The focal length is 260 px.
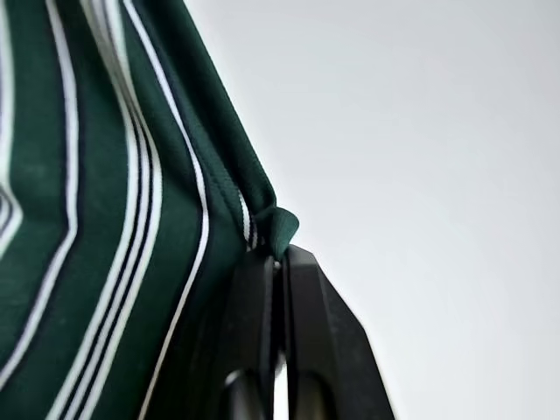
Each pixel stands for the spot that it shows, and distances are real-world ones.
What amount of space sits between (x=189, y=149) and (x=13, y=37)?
0.079 metres

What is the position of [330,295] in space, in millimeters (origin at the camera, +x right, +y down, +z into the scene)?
(13, 18, 66)

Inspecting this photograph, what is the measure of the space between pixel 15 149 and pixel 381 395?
0.133 m

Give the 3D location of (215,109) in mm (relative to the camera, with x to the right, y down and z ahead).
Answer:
(-22, -40, 92)

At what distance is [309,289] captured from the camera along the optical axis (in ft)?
0.219

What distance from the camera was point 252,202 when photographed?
0.318 feet

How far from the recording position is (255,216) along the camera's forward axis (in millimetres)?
94

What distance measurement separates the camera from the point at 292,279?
0.070 meters

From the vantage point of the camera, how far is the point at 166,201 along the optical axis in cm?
8.9

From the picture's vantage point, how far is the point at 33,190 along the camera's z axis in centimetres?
9.1

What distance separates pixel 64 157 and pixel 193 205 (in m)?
0.049

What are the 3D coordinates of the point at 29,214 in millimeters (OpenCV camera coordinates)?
(-85, -3, 90)

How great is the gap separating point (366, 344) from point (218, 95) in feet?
0.283

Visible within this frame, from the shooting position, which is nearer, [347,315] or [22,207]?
[347,315]

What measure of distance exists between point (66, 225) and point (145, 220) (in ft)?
0.091

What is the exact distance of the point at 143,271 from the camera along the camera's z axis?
8.8cm

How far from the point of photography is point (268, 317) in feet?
0.201

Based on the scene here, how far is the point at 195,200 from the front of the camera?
9.1 centimetres

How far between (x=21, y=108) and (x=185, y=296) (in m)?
0.090

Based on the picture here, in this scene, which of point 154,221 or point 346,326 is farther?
point 154,221
